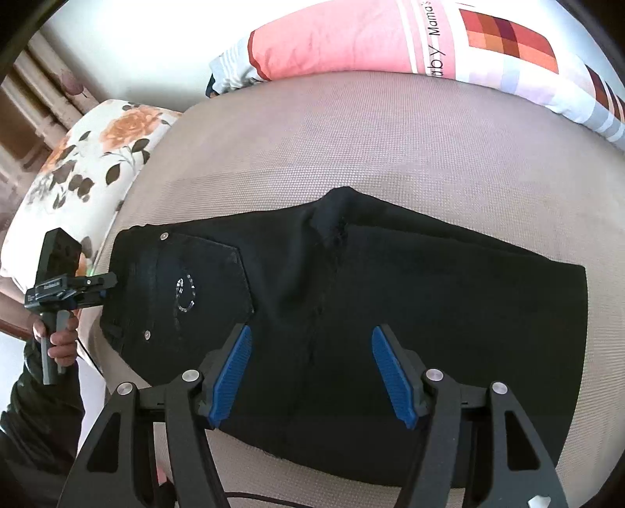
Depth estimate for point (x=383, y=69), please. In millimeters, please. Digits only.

294

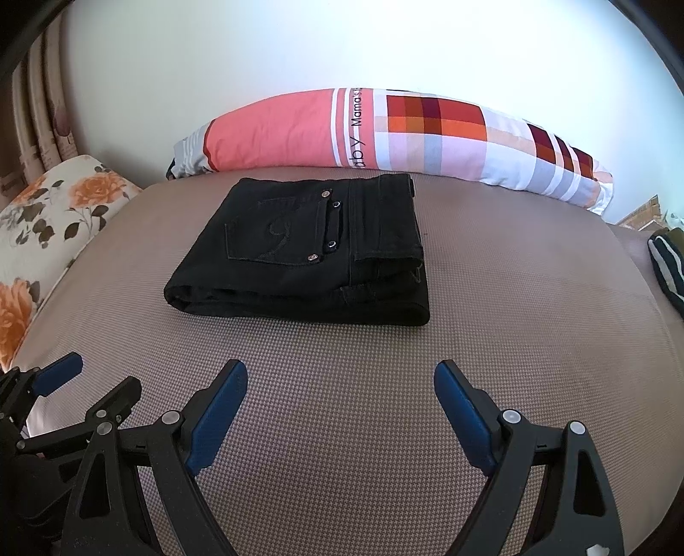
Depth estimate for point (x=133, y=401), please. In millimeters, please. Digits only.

119

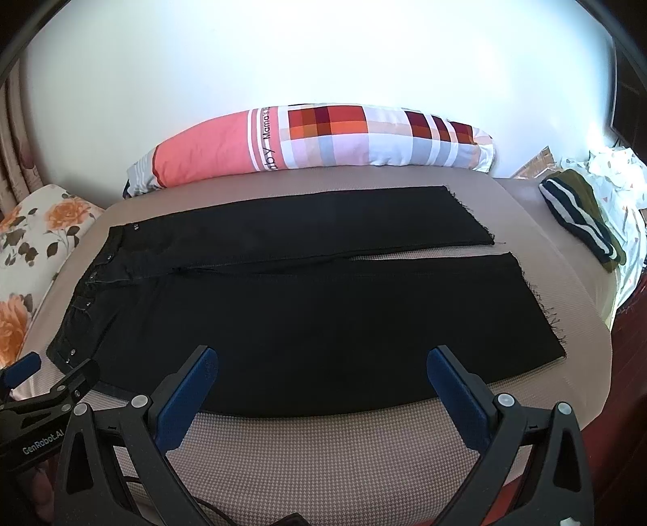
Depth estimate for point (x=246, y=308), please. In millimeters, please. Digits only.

279

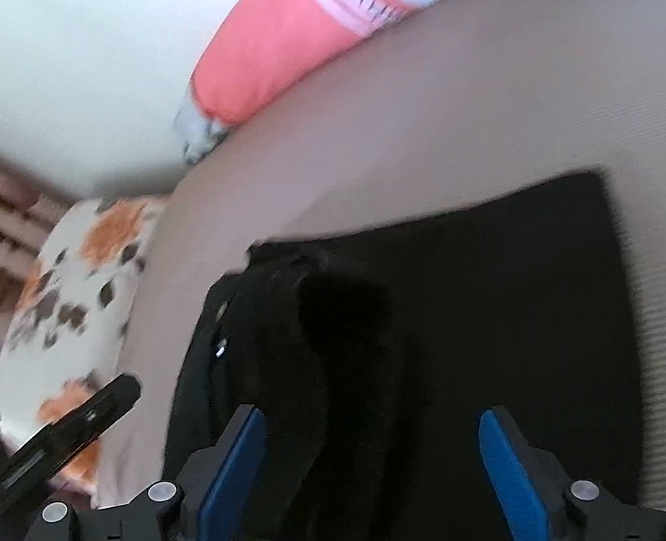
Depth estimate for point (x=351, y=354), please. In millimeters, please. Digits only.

211

